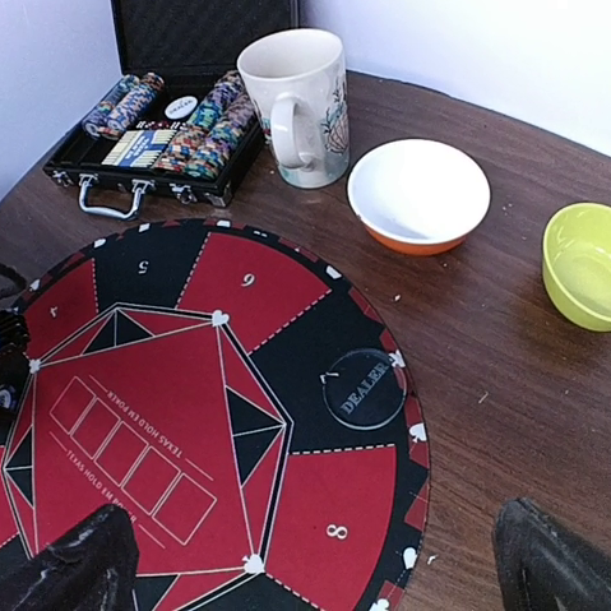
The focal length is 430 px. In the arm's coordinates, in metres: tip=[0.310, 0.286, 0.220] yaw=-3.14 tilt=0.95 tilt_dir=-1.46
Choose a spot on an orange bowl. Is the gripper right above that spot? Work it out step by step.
Orange bowl: at (420, 195)
Spot straight below the gripper: (360, 531)
Gap right in the picture ≈ 0.073 m
Gap up in the picture ≈ 0.278 m
Picture right, in the arm's axes = (cos(yaw), sin(yaw)) = (cos(-3.14), sin(-3.14)) = (-1.000, -0.002)
Picture up, in the arm's axes = (-sin(yaw), cos(yaw)) = (0.002, -1.000)
Move = gap right · picture right + gap up · picture up = 0.073 · (-1.000, -0.002) + 0.278 · (0.002, -1.000) = (-0.072, -0.278) m
Target = tip + move = (0.310, 0.286) + (-0.072, -0.278) = (0.238, 0.008) m
Length of the move = √((-0.072)² + (-0.278)²) = 0.287 m
Lined up (within 0.02 m)? 0.287 ≥ 0.02, so no
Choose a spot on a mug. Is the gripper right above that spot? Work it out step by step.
Mug: at (311, 112)
Spot straight below the gripper: (360, 531)
Gap right in the picture ≈ -0.014 m
Gap up in the picture ≈ 0.309 m
Picture right, in the arm's axes = (cos(yaw), sin(yaw)) = (cos(-3.14), sin(-3.14)) = (-1.000, -0.002)
Picture up, in the arm's axes = (-sin(yaw), cos(yaw)) = (0.002, -1.000)
Move = gap right · picture right + gap up · picture up = -0.014 · (-1.000, -0.002) + 0.309 · (0.002, -1.000) = (0.015, -0.309) m
Target = tip + move = (0.310, 0.286) + (0.015, -0.309) = (0.325, -0.023) m
Length of the move = √(0.015² + (-0.309)²) = 0.309 m
Lined up (within 0.02 m)? 0.309 ≥ 0.02, so no
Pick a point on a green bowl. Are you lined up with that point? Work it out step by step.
Green bowl: at (603, 265)
Spot straight below the gripper: (360, 531)
Gap right in the picture ≈ 0.231 m
Gap up in the picture ≈ 0.188 m
Picture right, in the arm's axes = (cos(yaw), sin(yaw)) = (cos(-3.14), sin(-3.14)) = (-1.000, -0.002)
Picture up, in the arm's axes = (-sin(yaw), cos(yaw)) = (0.002, -1.000)
Move = gap right · picture right + gap up · picture up = 0.231 · (-1.000, -0.002) + 0.188 · (0.002, -1.000) = (-0.231, -0.188) m
Target = tip + move = (0.310, 0.286) + (-0.231, -0.188) = (0.079, 0.098) m
Length of the move = √((-0.231)² + (-0.188)²) = 0.298 m
Lined up (within 0.02 m)? 0.298 ≥ 0.02, so no
